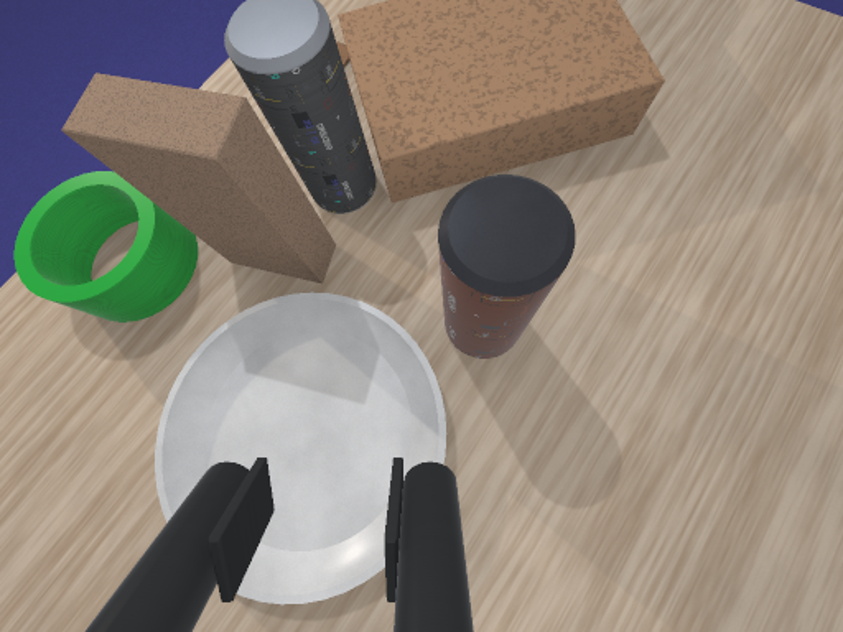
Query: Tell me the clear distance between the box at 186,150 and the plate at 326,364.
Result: About 1.3 centimeters.
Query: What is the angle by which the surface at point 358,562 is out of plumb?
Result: About 47 deg.
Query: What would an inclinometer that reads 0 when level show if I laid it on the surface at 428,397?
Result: About 42 deg.
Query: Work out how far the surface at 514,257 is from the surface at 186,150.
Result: About 14.1 centimeters.
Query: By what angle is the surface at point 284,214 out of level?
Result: About 90 deg.
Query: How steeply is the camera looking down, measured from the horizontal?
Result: About 73 deg.
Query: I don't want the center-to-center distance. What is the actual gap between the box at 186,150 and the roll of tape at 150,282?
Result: About 2.8 centimeters.
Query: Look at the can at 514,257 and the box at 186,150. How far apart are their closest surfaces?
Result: About 9.4 centimeters.
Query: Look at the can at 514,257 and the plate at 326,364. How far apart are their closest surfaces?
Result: About 2.1 centimeters.
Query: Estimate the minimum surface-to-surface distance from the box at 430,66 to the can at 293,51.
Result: About 0.6 centimeters.
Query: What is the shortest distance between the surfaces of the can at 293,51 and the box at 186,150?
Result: About 2.4 centimeters.
